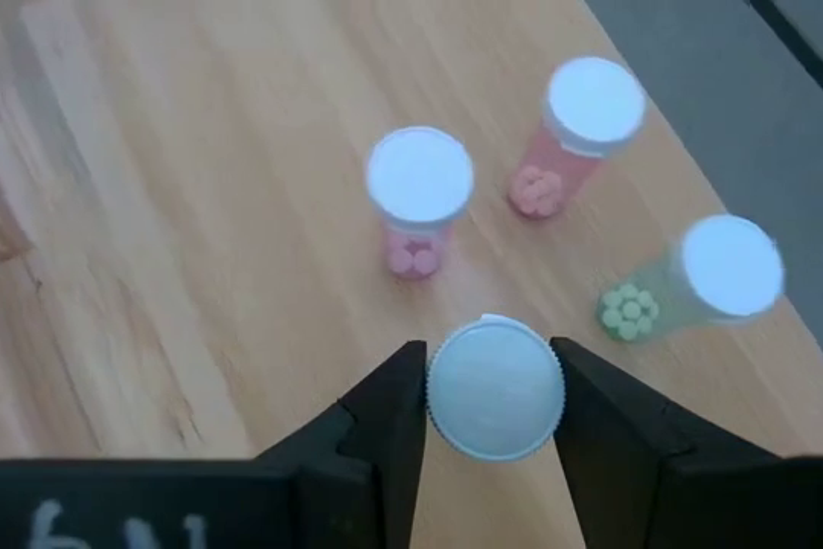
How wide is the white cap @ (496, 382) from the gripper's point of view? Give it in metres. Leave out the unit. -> 0.025
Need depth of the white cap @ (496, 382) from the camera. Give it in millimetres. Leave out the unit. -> 89
